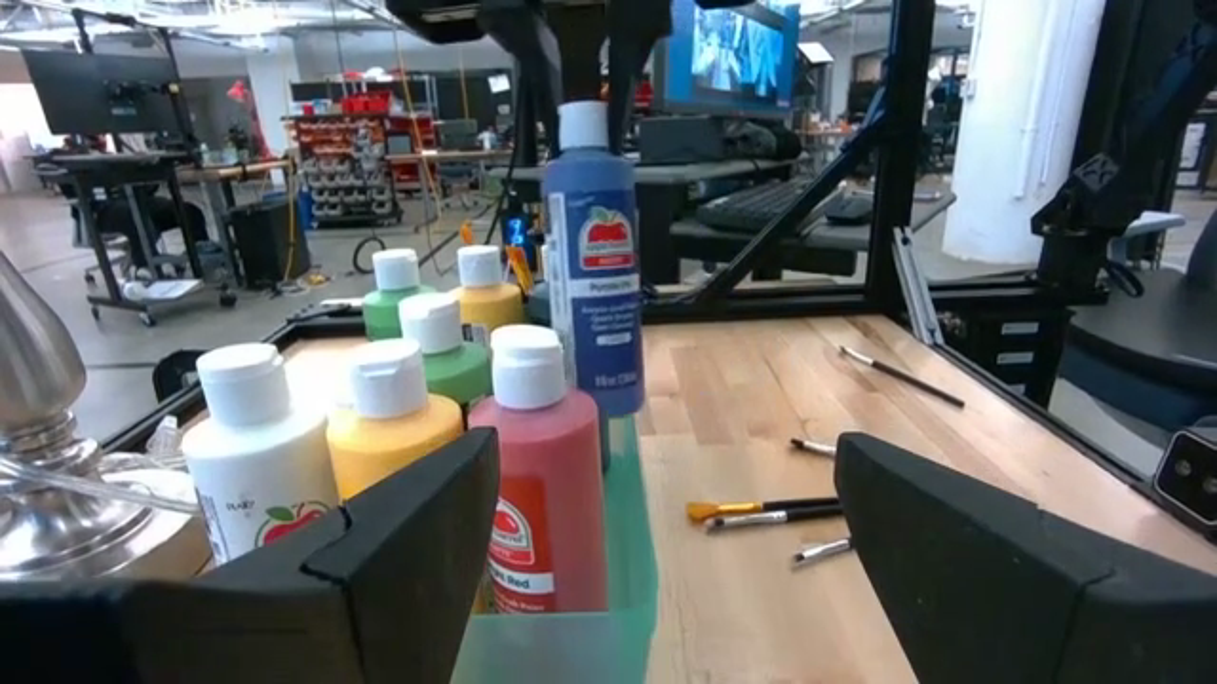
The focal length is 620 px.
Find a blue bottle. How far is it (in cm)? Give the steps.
Pixel: (590, 177)
Edges: (549, 261), (637, 257)
Apparent size = √((637 − 549)² + (261 − 257)²) = 88 px
Actual size ≈ 4.4 cm
Depth = focal length × actual size ÷ apparent size = 620 × 4.4 ÷ 88 = 31.0 cm
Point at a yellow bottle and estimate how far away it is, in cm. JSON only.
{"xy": [404, 420], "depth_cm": 23.9}
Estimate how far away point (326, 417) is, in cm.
25.2
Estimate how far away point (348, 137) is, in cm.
455.3
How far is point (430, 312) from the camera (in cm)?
30.9
